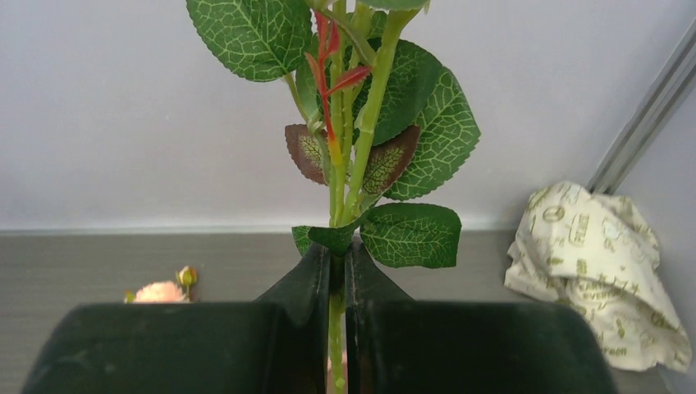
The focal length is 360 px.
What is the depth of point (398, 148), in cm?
11.8
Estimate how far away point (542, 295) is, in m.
0.536
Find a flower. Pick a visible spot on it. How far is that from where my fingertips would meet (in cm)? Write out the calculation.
Where the fingertips would meet: pixel (336, 244), depth: about 14.9 cm
Flower: pixel (160, 291), depth: about 52.2 cm
Forward = object depth - fingertip depth = 52.2 - 14.9 = 37.3 cm
Right of the fingertips: about -26.8 cm
Down from the fingertips: about 11.6 cm
Straight-line distance = sqrt(forward^2 + right^2 + down^2) = sqrt(37.3^2 + (-26.8)^2 + 11.6^2) = 47.4 cm
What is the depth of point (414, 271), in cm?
60.1
